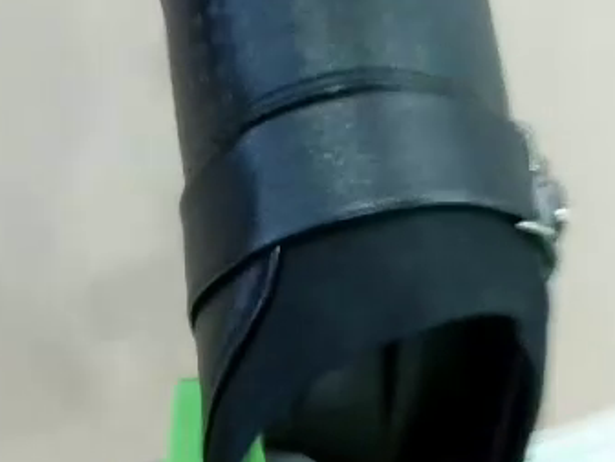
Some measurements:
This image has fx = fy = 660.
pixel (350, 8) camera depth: 10.7cm.
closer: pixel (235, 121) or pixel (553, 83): Pixel (235, 121).
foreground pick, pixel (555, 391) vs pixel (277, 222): Pixel (277, 222).
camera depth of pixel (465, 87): 11.0cm.
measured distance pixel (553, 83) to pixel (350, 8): 25.9cm.
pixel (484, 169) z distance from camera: 10.2cm.
